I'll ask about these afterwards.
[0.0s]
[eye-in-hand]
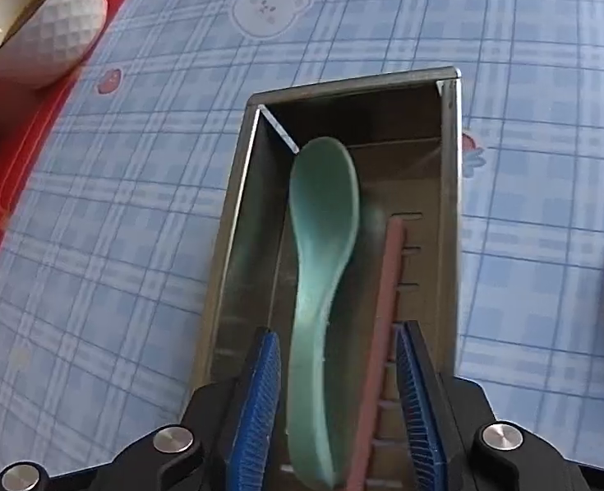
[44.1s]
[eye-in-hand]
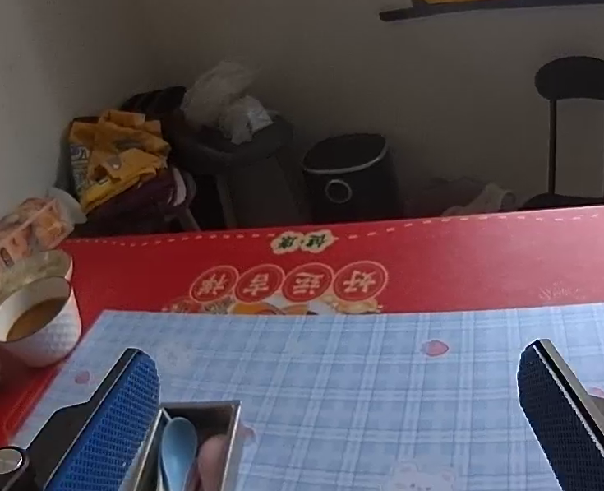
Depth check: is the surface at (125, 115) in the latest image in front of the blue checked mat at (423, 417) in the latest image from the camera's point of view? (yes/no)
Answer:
no
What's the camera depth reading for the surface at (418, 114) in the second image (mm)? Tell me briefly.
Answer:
Estimated at 1353 mm.
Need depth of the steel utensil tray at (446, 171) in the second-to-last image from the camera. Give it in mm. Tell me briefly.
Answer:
172 mm from the camera.
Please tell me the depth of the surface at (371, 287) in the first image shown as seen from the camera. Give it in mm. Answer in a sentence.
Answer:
It's roughly 211 mm from the lens.
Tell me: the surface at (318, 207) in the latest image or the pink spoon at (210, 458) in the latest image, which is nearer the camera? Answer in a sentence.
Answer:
The pink spoon at (210, 458) in the latest image is closest.
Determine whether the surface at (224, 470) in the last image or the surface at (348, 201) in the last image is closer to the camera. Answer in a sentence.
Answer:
It's the surface at (224, 470) in the last image.
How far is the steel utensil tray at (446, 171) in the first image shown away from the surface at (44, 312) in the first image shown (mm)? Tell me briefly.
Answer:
approx 256 mm
